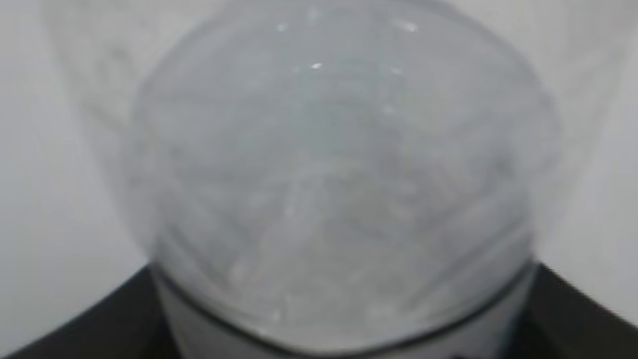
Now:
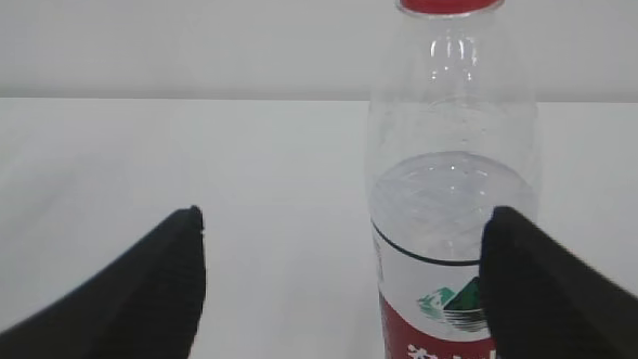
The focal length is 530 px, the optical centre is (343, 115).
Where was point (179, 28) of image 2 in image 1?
out of view
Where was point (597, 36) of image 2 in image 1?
out of view
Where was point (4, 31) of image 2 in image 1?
out of view
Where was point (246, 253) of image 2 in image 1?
[25, 220]
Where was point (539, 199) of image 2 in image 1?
[451, 114]
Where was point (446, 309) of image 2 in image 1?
out of view
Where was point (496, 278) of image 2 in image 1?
on the gripper
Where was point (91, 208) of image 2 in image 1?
out of view
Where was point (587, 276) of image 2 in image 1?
on the gripper
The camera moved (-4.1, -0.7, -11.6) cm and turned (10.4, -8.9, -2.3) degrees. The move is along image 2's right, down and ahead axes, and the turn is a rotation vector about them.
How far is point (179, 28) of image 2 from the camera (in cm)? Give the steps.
In image 1: out of view, so can't triangulate
Depth: about 53.6 cm
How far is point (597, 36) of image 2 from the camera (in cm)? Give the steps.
In image 1: out of view, so can't triangulate
Depth: about 46.1 cm
